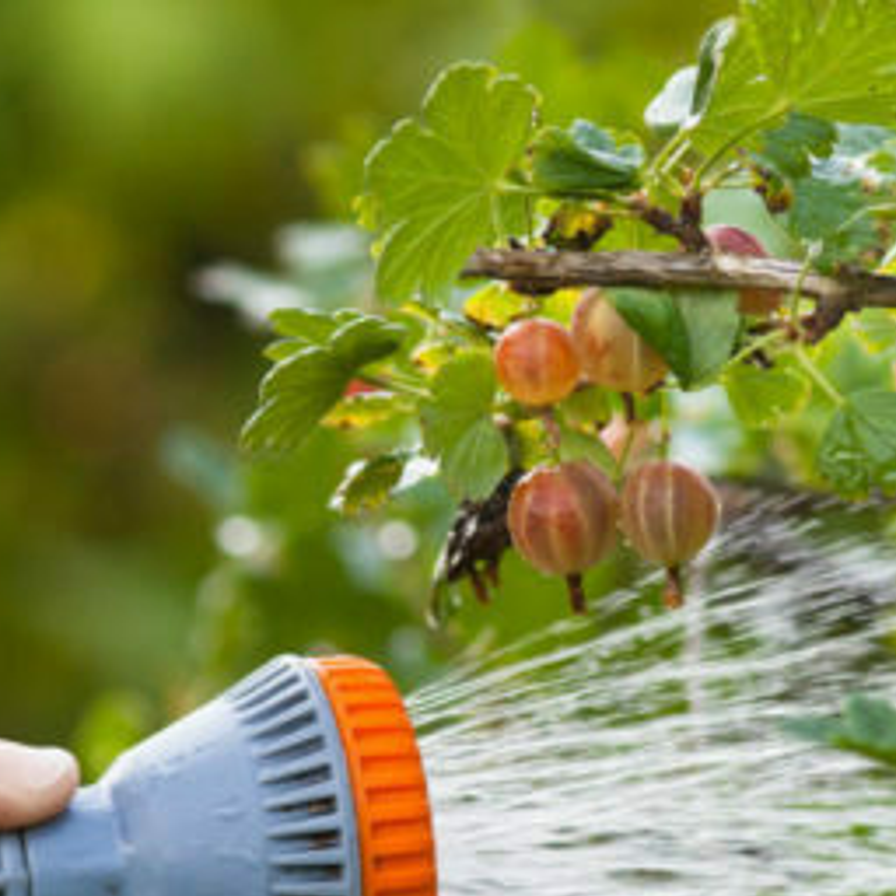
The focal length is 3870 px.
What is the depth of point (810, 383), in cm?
70.0
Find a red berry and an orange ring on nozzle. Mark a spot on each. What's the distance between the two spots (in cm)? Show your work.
Red berry: at (565, 523), depth ≈ 67.9 cm
Orange ring on nozzle: at (386, 859), depth ≈ 68.9 cm
Gap across the image ≈ 6.7 cm
Depth gap = 68.9 − 67.9 = 1.0 cm
Distance = √(gap across the image² + depth gap²) = √(6.7² + 1.0²) = 6.8 cm
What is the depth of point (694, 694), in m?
0.761
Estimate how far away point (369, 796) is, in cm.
69.1
